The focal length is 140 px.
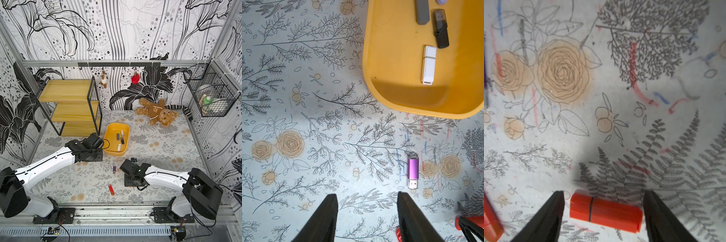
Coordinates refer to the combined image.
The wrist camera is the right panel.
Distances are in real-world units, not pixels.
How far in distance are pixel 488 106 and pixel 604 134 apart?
9.4cm

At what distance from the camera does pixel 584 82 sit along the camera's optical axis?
9.1 cm

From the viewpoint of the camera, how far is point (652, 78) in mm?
84

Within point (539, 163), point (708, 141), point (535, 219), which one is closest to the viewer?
point (535, 219)

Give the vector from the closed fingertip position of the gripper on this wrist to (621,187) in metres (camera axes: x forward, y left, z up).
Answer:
(0.009, -0.013, 0.003)

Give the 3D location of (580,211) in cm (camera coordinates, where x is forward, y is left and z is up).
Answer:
(10.5, 1.9, -6.5)

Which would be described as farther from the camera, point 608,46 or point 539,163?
point 539,163

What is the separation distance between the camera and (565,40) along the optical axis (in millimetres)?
87

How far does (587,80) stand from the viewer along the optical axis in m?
0.090

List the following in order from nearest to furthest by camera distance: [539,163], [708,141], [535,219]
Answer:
[535,219] < [708,141] < [539,163]

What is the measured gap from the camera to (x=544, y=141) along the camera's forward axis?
0.105m

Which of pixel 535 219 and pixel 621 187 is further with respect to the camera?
pixel 621 187

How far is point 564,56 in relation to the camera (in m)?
0.089

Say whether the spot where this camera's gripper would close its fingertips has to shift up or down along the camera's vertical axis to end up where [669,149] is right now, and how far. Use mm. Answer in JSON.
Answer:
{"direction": "up", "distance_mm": 33}

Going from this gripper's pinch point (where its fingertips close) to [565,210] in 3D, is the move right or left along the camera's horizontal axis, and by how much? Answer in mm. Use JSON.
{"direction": "left", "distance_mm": 34}

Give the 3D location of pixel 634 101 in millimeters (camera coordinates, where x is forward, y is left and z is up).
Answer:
(89, -19, 12)

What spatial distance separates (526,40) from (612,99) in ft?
0.225

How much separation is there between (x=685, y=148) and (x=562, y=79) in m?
0.093

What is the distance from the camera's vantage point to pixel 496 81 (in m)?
0.100

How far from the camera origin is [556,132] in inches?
4.01

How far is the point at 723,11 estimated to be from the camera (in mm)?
72

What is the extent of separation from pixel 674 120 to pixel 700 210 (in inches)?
2.62

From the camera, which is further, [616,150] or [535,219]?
[616,150]

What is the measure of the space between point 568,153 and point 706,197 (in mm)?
103

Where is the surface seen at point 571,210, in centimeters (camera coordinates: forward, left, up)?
(10.6, 2.6, -6.6)

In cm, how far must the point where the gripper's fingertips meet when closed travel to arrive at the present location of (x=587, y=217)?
2.5

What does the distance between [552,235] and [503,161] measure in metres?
0.073
